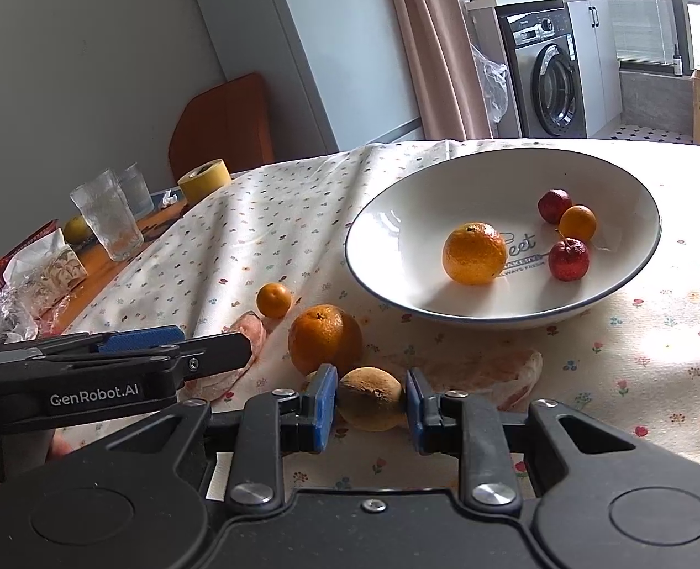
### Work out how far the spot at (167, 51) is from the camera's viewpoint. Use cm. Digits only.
113.2

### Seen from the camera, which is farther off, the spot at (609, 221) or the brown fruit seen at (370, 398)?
spot at (609, 221)

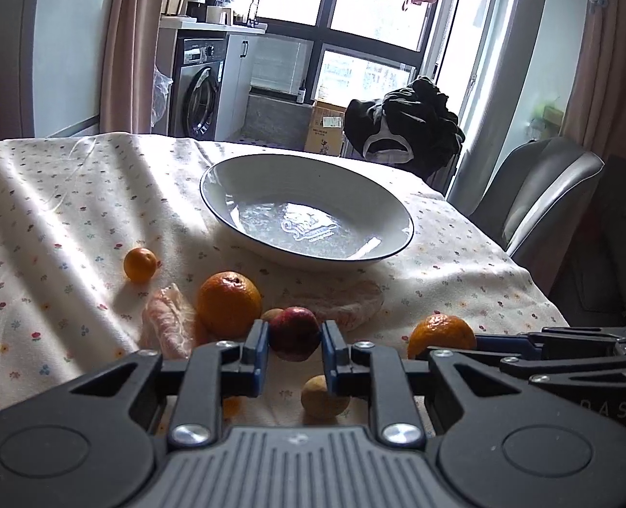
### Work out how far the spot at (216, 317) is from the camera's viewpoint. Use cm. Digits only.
21.1

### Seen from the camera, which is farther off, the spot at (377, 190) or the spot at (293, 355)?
spot at (377, 190)

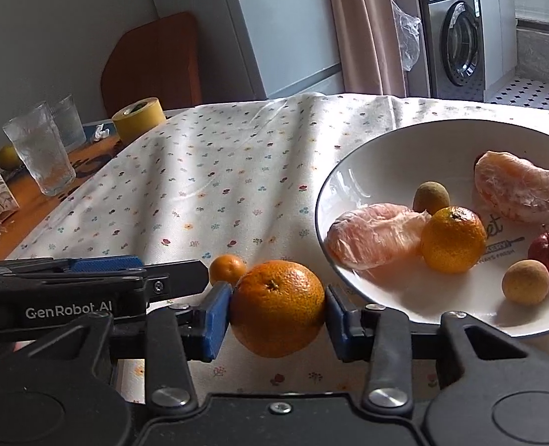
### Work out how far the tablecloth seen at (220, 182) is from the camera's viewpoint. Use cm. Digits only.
36.4

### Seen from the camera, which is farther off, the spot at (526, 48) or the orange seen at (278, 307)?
spot at (526, 48)

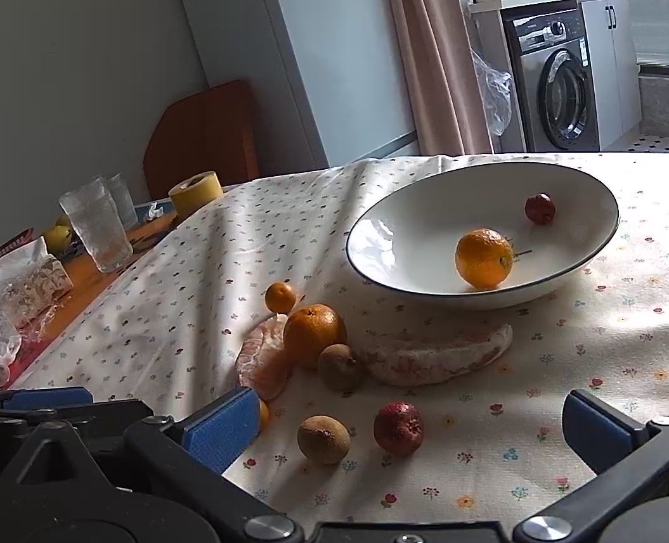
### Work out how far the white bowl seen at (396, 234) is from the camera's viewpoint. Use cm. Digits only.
38.9

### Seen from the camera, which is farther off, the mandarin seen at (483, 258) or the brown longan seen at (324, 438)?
mandarin

